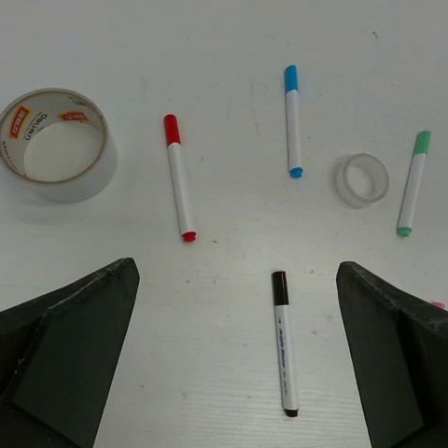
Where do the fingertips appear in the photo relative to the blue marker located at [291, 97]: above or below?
below
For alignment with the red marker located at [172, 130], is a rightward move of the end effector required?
no
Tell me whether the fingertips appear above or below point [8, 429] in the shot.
above
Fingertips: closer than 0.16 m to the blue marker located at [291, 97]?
no
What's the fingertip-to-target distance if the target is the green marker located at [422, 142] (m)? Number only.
0.328
